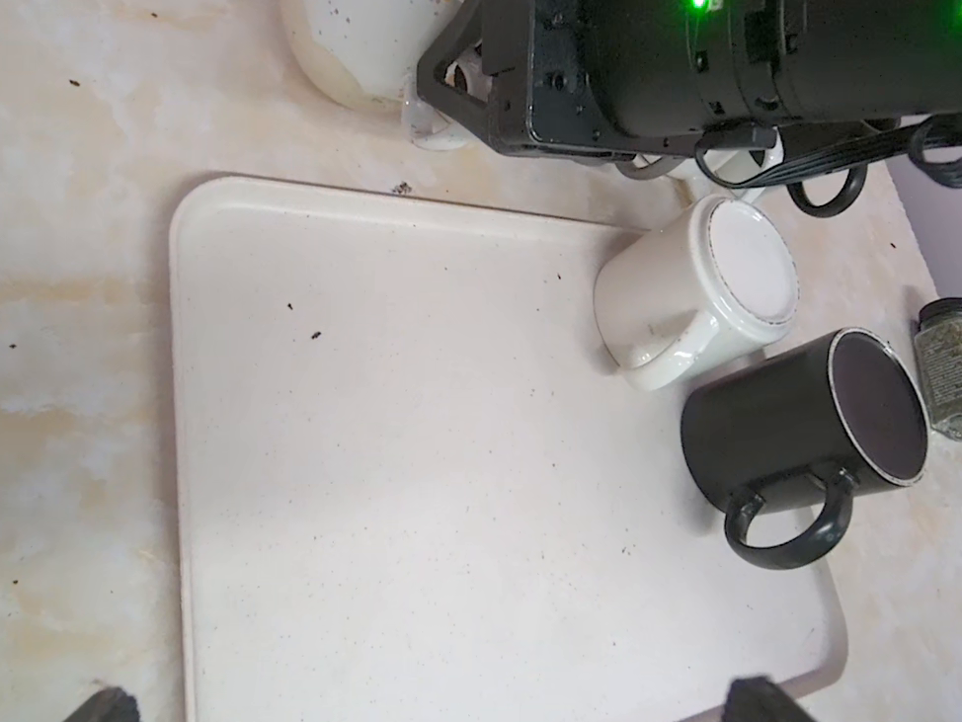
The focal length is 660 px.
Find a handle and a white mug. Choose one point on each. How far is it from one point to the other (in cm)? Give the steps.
Handle: at (659, 372), depth ≈ 34.5 cm
White mug: at (698, 294), depth ≈ 33.8 cm
Gap across the image ≈ 4.1 cm
Depth gap = 34.5 − 33.8 = 0.7 cm
Distance = √(gap across the image² + depth gap²) = √(4.1² + 0.7²) = 4.2 cm
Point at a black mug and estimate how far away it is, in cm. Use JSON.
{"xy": [804, 431], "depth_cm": 33.8}
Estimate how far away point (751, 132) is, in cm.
18.7
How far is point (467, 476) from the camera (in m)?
0.326
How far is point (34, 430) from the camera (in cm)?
24.8
